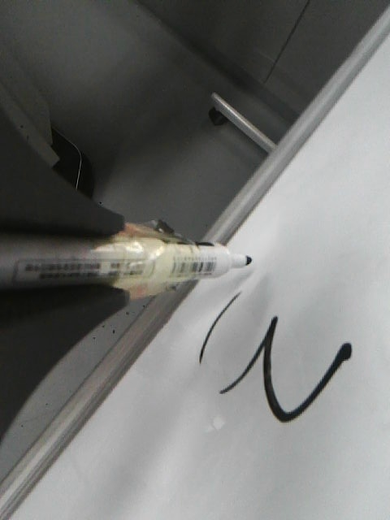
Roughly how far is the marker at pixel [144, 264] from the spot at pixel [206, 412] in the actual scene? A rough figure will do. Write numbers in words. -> seventy-one millimetres
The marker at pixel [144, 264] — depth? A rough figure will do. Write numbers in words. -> one hundred nineteen millimetres
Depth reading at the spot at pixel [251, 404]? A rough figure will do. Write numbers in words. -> one hundred forty-seven millimetres
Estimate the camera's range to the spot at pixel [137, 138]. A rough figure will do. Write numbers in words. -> one thousand one hundred sixty-two millimetres
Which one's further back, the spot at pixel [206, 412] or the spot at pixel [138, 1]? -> the spot at pixel [138, 1]
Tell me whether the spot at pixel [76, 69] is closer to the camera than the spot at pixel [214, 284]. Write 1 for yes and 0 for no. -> 0
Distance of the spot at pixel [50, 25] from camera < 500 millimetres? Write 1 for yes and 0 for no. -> 0
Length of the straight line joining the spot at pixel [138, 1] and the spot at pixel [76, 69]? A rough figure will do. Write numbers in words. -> three hundred seven millimetres
